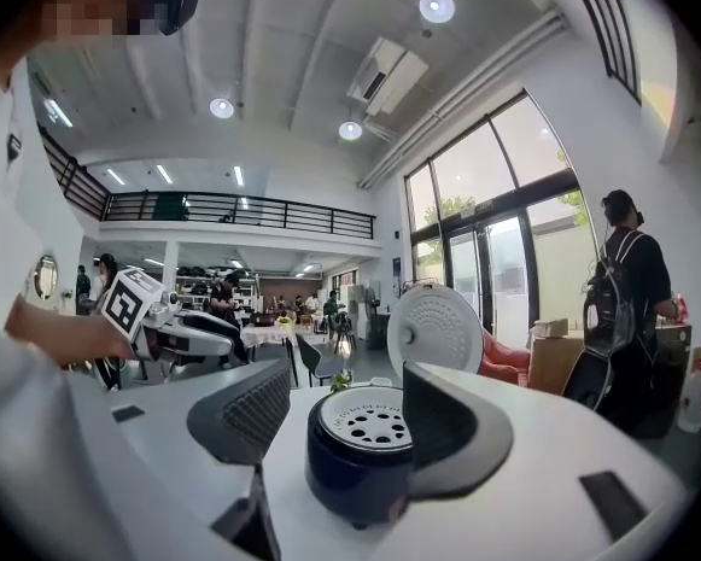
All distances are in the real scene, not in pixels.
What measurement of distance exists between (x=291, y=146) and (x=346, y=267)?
429.9 centimetres

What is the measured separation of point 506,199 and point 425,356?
330.2 cm

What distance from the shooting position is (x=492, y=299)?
257.4 cm

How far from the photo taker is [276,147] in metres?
4.16

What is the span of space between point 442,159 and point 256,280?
5280 millimetres

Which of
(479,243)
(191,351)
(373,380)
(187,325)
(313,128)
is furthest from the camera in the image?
(313,128)

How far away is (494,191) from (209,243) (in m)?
5.67

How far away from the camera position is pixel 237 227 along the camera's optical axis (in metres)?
3.51

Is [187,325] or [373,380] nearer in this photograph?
[187,325]

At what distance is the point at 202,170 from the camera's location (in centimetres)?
397.1

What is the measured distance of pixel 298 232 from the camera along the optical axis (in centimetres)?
409.5

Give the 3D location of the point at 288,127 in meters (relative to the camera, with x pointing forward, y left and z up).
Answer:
(4.208, 1.789, 4.533)

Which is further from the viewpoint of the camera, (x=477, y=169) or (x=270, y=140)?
(x=270, y=140)

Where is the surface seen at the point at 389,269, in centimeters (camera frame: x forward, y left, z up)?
(466.8, -100.5, 28.1)

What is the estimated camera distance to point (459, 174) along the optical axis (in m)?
3.08

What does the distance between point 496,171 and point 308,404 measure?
3972mm

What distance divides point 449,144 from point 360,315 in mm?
4794

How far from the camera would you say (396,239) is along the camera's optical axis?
4455 millimetres

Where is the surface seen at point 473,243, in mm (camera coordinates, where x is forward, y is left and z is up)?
(2915, -2232, 661)

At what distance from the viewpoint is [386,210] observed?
4.81 metres

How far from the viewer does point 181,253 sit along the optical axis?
13.364ft

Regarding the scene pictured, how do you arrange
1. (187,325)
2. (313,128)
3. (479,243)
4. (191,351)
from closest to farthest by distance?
(191,351) → (187,325) → (479,243) → (313,128)

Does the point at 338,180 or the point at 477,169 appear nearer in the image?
the point at 477,169
